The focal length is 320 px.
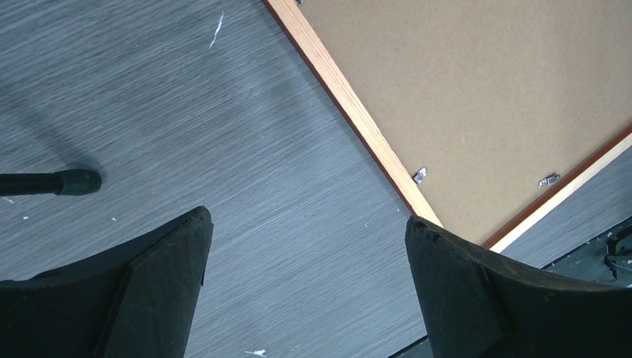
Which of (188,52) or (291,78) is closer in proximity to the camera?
(188,52)

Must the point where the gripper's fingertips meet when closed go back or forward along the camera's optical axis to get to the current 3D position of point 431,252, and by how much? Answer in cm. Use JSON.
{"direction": "back", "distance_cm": 3.4}

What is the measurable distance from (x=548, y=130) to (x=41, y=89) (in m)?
0.419

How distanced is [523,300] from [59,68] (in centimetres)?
27.0

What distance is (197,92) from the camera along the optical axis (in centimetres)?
23.2

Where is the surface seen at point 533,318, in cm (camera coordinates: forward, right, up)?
(6.3, 4.3, -2.7)

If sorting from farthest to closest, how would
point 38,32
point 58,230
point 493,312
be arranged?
point 58,230 > point 38,32 > point 493,312

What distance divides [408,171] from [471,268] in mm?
211

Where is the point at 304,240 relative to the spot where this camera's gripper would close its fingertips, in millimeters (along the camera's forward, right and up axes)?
(144, -7, -37)

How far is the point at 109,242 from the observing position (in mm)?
250

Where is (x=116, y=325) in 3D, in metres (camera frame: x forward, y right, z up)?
(0.075, -0.047, -0.035)

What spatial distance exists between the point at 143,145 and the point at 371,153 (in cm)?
17.8

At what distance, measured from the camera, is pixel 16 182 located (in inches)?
7.15

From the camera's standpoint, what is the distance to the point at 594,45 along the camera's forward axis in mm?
294

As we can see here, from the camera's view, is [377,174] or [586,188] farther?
[586,188]

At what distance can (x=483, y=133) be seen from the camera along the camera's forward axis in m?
0.296

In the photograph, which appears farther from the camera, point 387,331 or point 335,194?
point 387,331

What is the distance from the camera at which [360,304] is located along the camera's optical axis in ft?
1.100

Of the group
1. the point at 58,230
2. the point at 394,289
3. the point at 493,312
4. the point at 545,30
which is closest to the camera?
the point at 493,312

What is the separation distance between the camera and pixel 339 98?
0.810 ft

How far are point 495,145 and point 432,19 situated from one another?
0.435 ft

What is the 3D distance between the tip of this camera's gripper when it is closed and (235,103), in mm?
132

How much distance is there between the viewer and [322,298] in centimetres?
32.0

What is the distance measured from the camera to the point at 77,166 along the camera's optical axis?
8.96 inches

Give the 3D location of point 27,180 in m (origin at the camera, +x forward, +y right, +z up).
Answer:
(0.187, -0.170, 0.000)

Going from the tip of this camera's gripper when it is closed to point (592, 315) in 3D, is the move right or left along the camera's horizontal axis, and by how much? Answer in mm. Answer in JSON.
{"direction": "right", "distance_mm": 47}

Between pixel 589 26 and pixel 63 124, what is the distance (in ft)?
1.428
